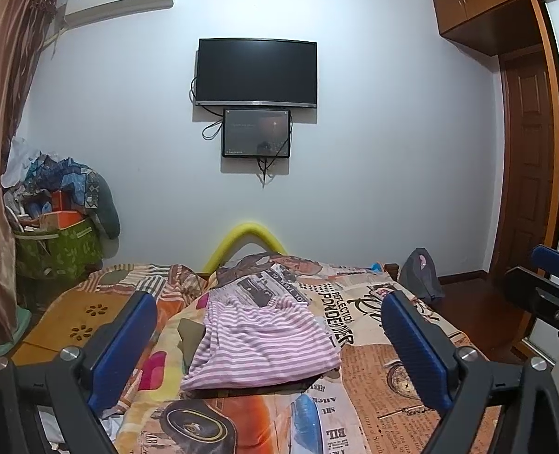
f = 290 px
<question>Find the printed bedspread and give the pixel.</question>
<answer>x=365, y=431</answer>
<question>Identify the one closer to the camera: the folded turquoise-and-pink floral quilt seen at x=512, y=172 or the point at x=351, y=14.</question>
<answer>not found</answer>
